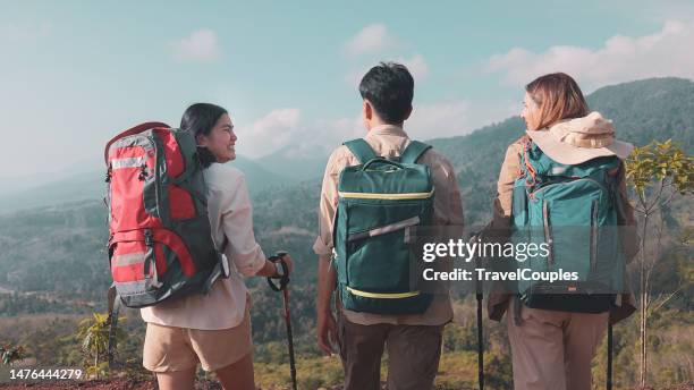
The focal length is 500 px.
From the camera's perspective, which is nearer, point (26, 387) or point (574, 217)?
point (574, 217)

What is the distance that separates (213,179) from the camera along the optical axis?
7.25 ft

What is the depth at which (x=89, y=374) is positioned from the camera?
4742 millimetres

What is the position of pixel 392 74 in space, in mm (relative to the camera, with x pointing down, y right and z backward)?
(-545, 207, -2258)

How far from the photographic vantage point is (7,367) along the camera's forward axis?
4953 millimetres

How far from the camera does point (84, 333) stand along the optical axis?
4.95 meters

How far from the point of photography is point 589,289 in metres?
2.04

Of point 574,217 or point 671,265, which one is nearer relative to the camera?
point 574,217

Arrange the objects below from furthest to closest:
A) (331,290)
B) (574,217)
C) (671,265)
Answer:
1. (671,265)
2. (331,290)
3. (574,217)

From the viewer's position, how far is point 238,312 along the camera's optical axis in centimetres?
230

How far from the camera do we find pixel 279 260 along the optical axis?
8.60ft

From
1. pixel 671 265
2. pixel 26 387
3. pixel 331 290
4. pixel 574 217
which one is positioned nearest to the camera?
pixel 574 217

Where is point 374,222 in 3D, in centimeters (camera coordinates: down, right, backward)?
(12, 12, -211)

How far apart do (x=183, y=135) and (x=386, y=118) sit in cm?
91

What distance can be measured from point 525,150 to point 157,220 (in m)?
1.61

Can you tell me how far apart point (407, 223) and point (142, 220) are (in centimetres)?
111

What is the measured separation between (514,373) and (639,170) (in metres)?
3.46

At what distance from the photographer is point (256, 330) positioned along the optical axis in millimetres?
48094

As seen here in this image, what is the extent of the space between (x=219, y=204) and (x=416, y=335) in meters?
1.06

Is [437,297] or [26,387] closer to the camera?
[437,297]

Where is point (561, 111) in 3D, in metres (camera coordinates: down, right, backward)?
(-0.37, 0.95, -2.22)

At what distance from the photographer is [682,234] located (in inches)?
259

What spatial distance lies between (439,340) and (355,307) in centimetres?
44
